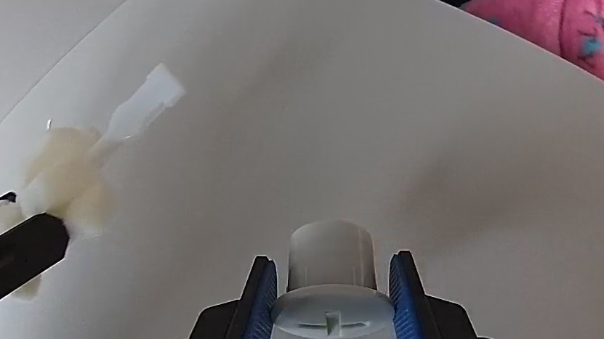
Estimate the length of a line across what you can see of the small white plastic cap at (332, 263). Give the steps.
True span ≈ 3.1 cm
Edges: (332, 221), (332, 338)
Span in the image = 338 − 221 = 117 px
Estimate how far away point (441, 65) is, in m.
0.212
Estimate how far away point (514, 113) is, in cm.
18.9
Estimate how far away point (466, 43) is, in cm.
21.6
